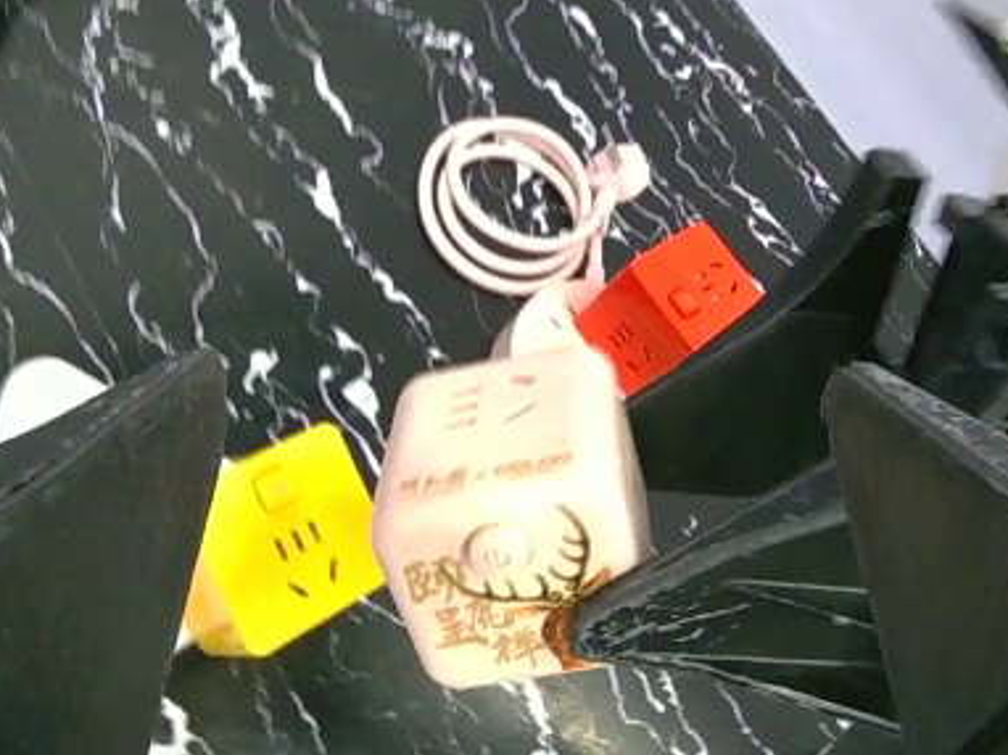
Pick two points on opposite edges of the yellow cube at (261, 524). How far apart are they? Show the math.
Actual size ≈ 5.9 cm
Opposite edges: (232, 466), (312, 627)
Size in the image = √((312 - 232)² + (627 - 466)²) = 180 px
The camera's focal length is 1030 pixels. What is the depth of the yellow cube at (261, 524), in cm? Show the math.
Depth = focal length × actual size / size in the image = 1030 × 5.9 / 180 = 33.8 cm
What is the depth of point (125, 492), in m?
0.11
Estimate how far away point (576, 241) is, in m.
0.56
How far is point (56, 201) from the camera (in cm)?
46.1
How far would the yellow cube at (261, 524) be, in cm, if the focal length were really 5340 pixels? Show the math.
Depth = focal length × actual size / size in the image = 5340 × 5.9 / 180 = 175.0 cm
